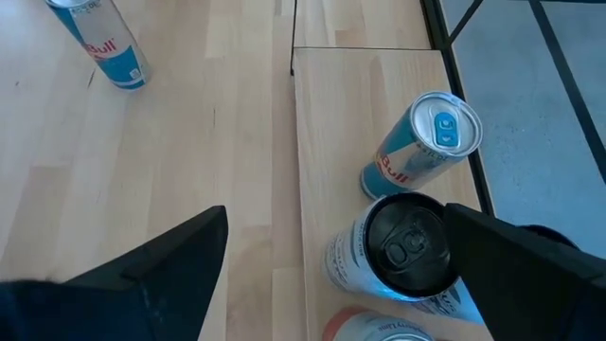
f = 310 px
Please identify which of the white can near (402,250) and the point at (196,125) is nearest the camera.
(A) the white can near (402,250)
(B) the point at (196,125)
A
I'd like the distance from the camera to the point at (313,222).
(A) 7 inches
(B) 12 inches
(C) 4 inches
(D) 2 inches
B
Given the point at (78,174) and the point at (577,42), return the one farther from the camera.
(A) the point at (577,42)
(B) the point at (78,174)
A
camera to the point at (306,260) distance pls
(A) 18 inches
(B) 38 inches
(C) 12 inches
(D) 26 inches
C
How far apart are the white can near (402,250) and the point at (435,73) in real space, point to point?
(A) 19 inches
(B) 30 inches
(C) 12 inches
C
